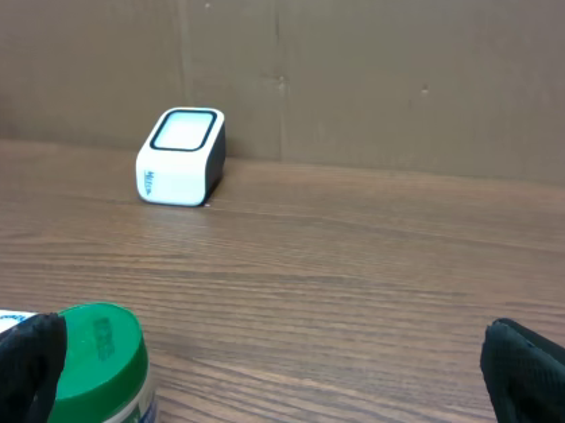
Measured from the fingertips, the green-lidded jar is 15.5 cm away.
